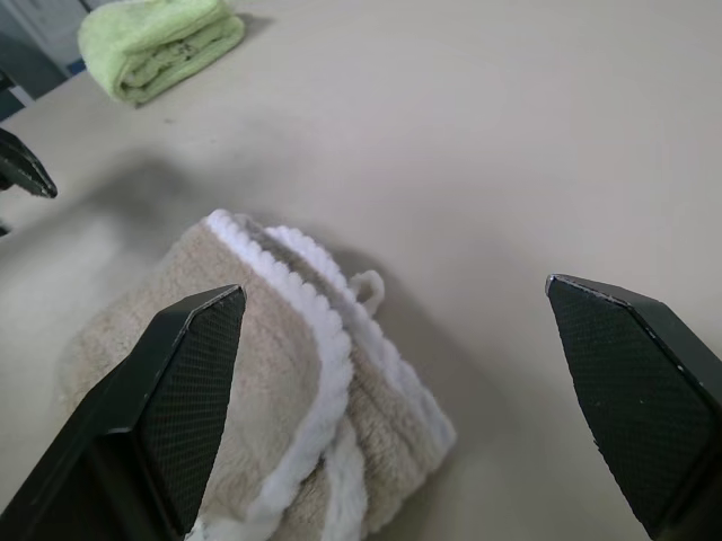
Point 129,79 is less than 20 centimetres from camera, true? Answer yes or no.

no

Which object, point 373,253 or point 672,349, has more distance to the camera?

point 373,253

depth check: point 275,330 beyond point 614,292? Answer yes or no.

yes

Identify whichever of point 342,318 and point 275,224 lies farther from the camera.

point 275,224

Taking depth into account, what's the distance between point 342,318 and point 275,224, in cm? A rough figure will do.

11 centimetres

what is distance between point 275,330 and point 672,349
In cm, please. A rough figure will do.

12 centimetres

